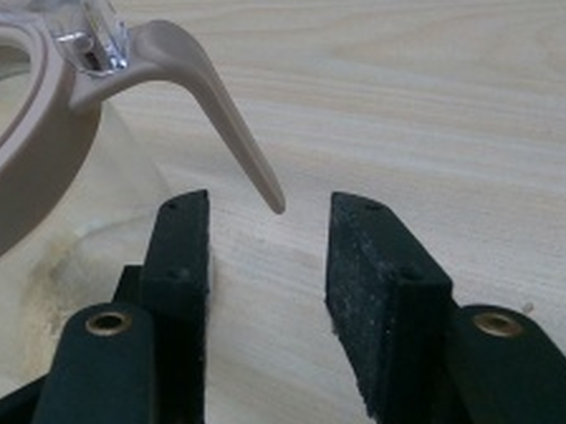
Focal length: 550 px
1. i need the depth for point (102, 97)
Depth: 11.4 cm.
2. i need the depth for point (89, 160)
Depth: 12.2 cm.
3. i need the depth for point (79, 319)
Depth: 7.0 cm.
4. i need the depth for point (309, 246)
Depth: 18.2 cm.
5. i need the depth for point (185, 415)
Depth: 7.7 cm.
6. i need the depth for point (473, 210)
Depth: 17.4 cm.
